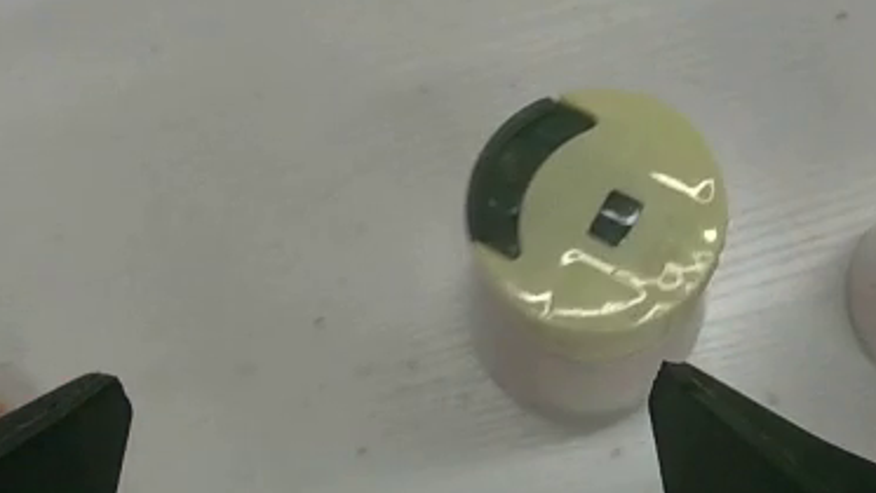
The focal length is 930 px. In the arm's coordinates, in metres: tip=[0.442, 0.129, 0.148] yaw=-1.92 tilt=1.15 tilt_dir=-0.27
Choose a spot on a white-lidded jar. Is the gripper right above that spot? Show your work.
White-lidded jar: at (597, 193)
Spot straight below the gripper: (478, 450)
Offset right in the image ≈ 0.036 m
Offset up in the image ≈ 0.035 m
Image right, in the arm's axes = (cos(yaw), sin(yaw)) = (cos(-1.92), sin(-1.92)) = (-0.342, -0.940)
Image up, in the arm's axes = (-sin(yaw), cos(yaw)) = (0.940, -0.342)
Move = offset right × image right + offset up × image up = 0.036 × (-0.342, -0.940) + 0.035 × (0.940, -0.342) = (0.021, -0.046) m
Goal = tip + move = (0.442, 0.129) + (0.021, -0.046) = (0.463, 0.083) m
Length of the move = √(0.021² + (-0.046)²) = 0.051 m
Lined up (within 0.02 m)? 0.051 ≥ 0.02, so no
